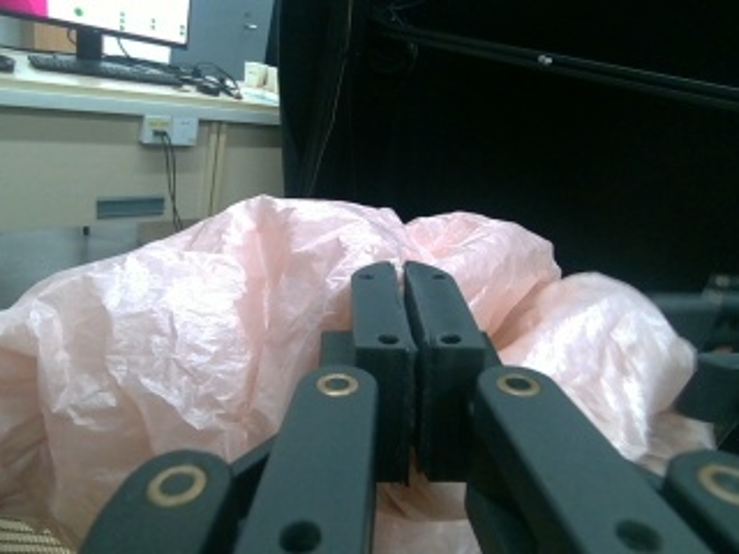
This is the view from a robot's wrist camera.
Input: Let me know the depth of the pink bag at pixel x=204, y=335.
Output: 0.4 feet.
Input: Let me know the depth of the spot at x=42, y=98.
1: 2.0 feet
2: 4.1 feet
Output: 2
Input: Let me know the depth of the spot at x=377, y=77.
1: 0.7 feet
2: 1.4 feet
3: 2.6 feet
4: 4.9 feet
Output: 4
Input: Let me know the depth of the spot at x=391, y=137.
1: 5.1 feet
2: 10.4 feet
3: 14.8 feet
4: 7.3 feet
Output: 1
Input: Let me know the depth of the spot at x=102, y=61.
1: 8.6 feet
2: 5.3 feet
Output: 2
